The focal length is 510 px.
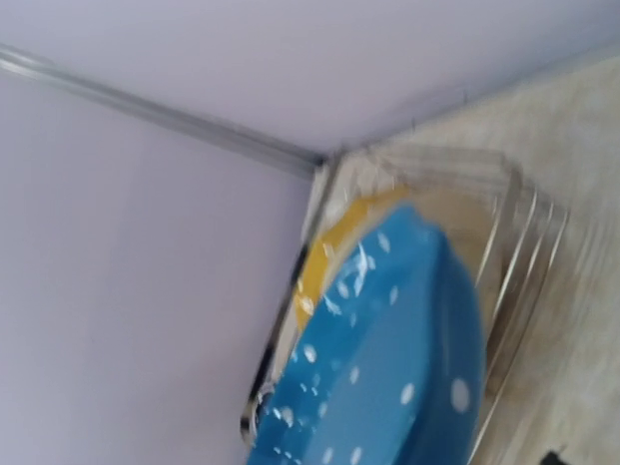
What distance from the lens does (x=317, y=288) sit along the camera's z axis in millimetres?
394

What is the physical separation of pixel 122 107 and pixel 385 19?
1.621ft

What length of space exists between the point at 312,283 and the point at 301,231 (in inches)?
22.36

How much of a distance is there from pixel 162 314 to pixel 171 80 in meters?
0.380

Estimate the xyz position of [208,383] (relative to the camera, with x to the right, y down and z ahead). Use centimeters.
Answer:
(-17.4, 25.9, 84.5)

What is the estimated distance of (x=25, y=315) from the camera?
71.9 centimetres

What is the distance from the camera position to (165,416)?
0.805 m

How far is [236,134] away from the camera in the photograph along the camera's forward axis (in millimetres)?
905

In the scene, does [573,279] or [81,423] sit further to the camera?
[81,423]

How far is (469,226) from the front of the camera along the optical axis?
14.82 inches

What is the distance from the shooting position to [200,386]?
83.8 cm

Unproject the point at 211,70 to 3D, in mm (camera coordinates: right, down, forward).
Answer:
(-141, -232, 704)

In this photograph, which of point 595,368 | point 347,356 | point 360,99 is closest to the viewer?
point 347,356

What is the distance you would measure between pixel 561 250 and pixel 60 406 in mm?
733

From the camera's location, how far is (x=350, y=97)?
71.2 cm

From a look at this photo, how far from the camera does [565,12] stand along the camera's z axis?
440 millimetres

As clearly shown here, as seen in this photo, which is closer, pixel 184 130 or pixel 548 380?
pixel 548 380
